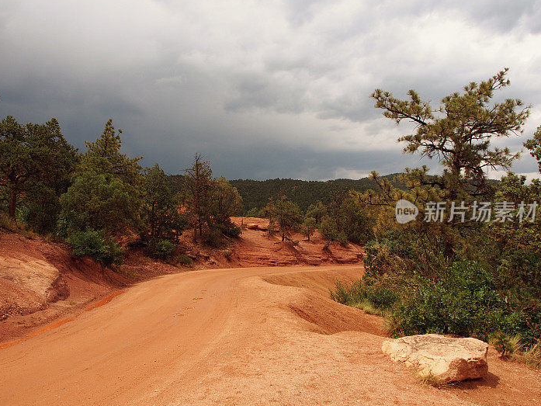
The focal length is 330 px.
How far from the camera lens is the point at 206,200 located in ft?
112

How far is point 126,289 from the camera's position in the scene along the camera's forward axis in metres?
13.9

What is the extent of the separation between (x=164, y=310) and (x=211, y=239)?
24.1 meters

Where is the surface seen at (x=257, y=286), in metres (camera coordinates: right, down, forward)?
(-0.59, 3.62, 14.22)

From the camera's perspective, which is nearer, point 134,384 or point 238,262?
point 134,384

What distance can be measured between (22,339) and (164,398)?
16.8 feet

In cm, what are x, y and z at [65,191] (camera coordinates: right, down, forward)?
(-1313, -72, 2060)

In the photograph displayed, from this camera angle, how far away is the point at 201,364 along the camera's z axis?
5.23 meters

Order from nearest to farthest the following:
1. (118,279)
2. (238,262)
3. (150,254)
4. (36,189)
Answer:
1. (118,279)
2. (36,189)
3. (150,254)
4. (238,262)

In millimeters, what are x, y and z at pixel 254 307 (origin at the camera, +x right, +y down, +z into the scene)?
(-511, 3201, 10025)

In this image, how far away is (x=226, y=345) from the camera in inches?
249

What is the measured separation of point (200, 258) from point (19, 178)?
15.3m

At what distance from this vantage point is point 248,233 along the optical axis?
42.7 metres

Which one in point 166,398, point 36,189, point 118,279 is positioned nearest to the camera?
point 166,398

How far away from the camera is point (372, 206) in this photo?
10821 mm

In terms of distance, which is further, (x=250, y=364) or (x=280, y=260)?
(x=280, y=260)

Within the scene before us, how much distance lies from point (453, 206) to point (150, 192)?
81.2 ft

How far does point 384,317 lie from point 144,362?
28.3ft

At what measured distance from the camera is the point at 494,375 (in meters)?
5.62

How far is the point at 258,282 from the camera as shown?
15.6 m

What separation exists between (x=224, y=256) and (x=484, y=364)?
28.4 meters

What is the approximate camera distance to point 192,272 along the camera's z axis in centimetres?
2176

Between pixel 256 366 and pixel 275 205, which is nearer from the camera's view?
pixel 256 366
